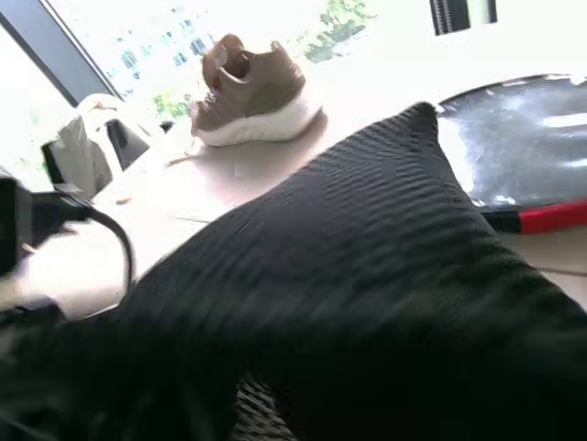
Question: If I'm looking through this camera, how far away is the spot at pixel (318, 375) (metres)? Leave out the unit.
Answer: 0.065

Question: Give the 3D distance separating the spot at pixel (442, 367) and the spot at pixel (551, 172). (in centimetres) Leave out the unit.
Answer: 20.4

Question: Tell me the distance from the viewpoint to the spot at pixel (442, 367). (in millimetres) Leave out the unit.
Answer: 61

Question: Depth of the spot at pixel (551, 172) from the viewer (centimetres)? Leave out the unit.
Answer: 21.0

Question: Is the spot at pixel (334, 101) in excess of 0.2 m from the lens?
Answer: yes

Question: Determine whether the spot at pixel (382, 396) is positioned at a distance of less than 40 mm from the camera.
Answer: no

